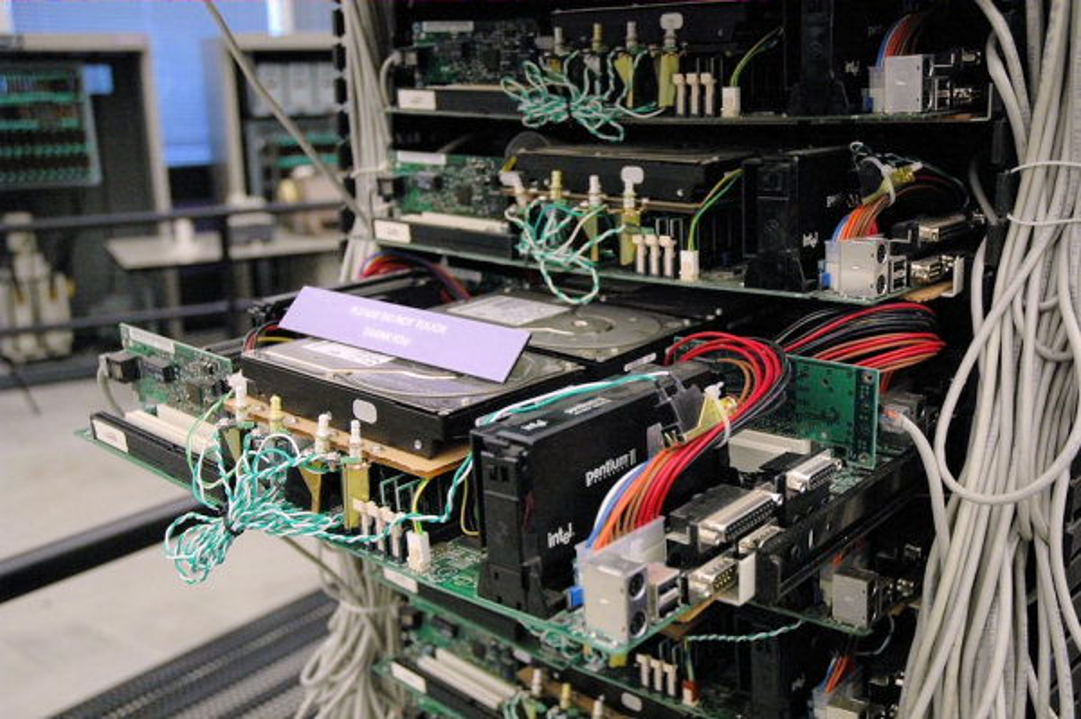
distance from point (919, 20) to the purple label seen at (408, 332): 279 millimeters
camera-to-pentium ii processor cartridge seen at (572, 478) distance: 676 millimeters
camera-to-purple label seen at (408, 332) distance: 770 millimeters
direct distance the pentium ii processor cartridge seen at (572, 478)–the red and black wire bundle seen at (680, 458): 50 millimeters
Distance (point (761, 195), the hard disk drive seen at (393, 391)): 192 millimeters
depth reading for the red and black wire bundle seen at (680, 458): 696 millimeters
